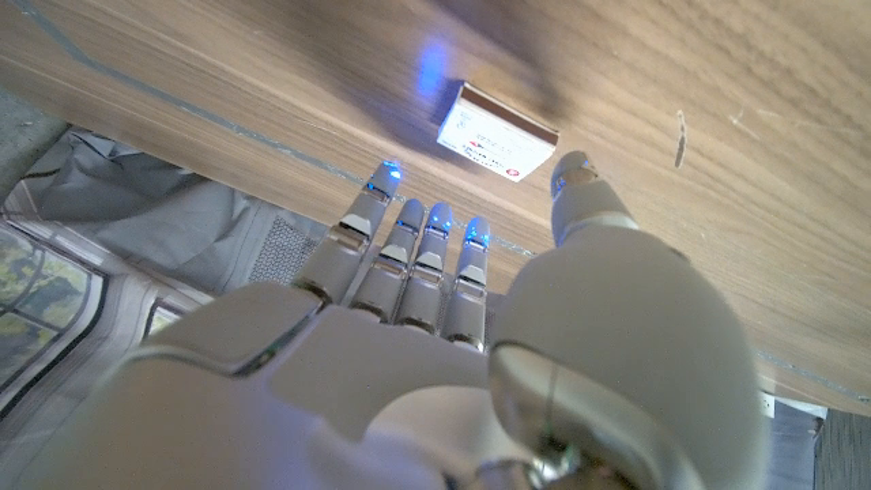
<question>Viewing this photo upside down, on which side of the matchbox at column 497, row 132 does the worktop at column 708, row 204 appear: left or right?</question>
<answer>Left</answer>
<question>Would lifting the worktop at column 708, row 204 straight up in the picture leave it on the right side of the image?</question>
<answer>Yes</answer>
